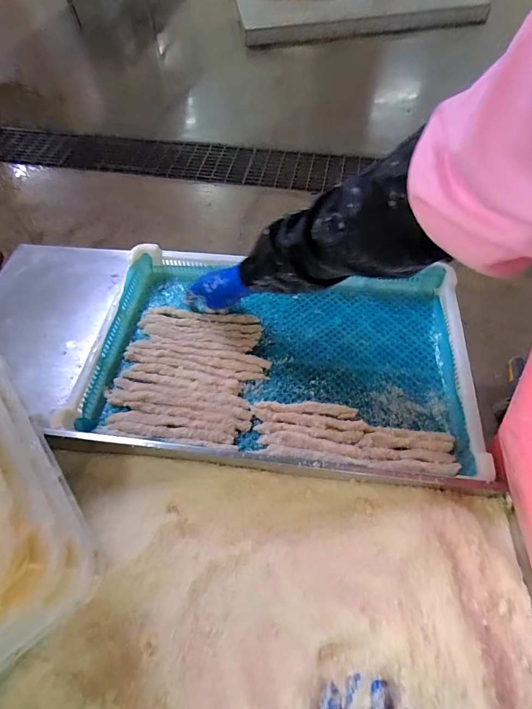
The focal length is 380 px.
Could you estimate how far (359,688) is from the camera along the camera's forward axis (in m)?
0.384

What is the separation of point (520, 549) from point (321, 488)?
0.762 feet

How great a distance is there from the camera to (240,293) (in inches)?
23.07

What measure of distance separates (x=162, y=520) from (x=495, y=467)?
17.04 inches

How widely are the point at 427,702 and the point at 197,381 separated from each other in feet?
1.527

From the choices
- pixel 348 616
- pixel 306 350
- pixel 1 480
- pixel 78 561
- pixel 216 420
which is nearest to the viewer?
pixel 1 480

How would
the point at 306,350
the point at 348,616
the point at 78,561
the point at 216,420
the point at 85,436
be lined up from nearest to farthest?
the point at 78,561 → the point at 348,616 → the point at 85,436 → the point at 216,420 → the point at 306,350

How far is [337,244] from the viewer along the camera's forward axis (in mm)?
423

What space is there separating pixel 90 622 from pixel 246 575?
18.7 centimetres

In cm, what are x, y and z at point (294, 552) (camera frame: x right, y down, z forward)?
(3.6, 24.8, 47.0)

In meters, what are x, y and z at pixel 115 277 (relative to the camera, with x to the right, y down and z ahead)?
(-0.310, -0.159, 0.773)

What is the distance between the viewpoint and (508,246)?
0.904 ft

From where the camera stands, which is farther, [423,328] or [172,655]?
[423,328]

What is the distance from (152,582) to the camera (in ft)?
1.530

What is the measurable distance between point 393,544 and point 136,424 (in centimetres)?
38.9

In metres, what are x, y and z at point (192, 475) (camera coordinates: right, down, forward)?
(-0.099, 0.162, 0.503)

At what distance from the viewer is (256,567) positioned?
0.460 meters

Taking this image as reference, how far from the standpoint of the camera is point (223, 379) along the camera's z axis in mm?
607

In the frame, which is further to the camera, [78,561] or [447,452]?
[447,452]

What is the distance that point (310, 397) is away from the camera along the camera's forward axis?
59.8cm

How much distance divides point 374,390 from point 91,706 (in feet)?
1.671

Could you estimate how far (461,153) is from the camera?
0.840 ft

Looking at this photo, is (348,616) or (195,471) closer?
(348,616)
